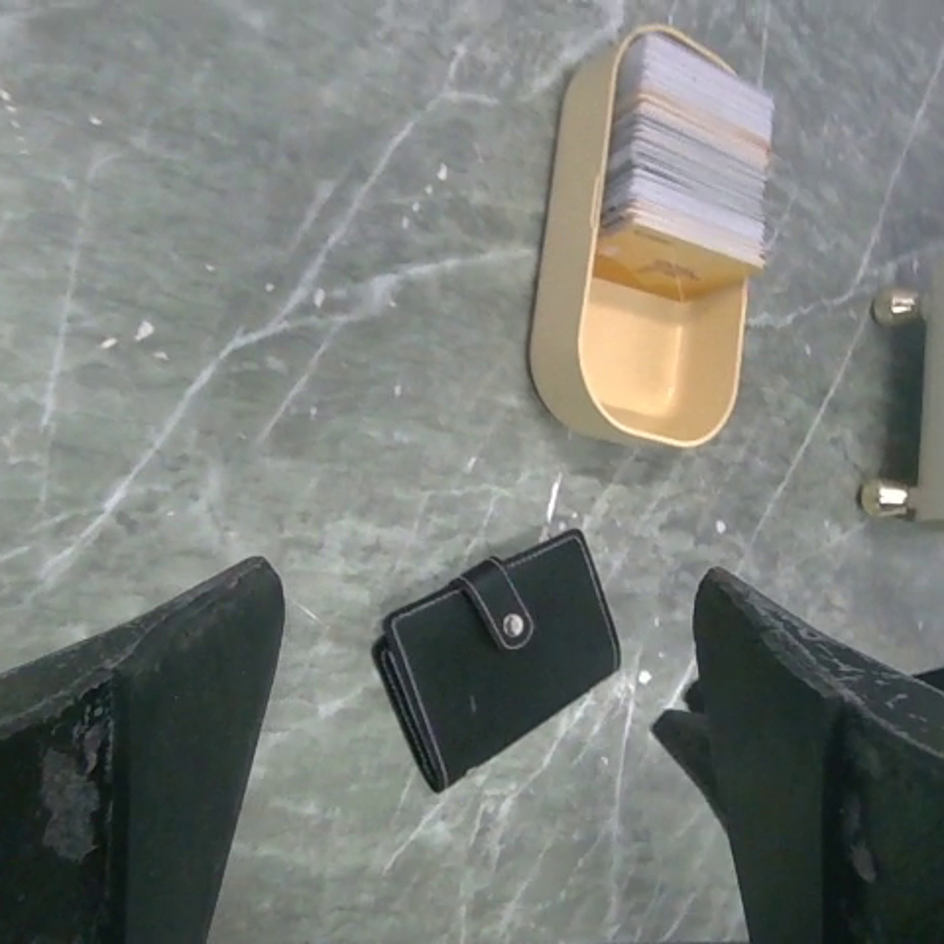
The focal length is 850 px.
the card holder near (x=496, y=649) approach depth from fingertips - 0.09 metres.
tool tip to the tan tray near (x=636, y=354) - 0.30 metres.
